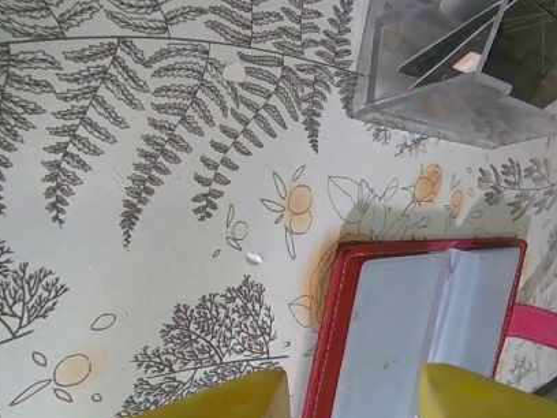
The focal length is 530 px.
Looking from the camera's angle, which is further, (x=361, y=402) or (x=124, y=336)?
(x=361, y=402)

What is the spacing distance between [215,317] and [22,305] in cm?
5.5

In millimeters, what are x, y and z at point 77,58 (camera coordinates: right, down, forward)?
(-45, -34, 125)

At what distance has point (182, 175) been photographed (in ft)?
0.489

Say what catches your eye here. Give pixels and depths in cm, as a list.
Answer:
- card holder (408,361): 23.1 cm

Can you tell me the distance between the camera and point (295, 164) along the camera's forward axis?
173 millimetres

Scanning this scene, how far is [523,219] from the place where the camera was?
29.2 cm

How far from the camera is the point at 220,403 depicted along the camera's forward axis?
7.9 cm

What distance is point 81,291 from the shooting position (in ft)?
0.458

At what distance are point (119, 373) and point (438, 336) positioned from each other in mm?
151

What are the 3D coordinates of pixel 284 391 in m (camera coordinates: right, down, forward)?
(0.001, 0.029, 0.087)

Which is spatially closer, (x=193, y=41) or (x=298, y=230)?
(x=193, y=41)

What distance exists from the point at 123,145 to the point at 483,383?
0.327ft

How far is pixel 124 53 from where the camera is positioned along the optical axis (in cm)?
13.1

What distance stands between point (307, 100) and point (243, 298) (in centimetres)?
6.7

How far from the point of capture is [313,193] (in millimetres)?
181

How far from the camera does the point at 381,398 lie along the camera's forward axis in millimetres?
224

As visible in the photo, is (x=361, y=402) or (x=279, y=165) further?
(x=361, y=402)
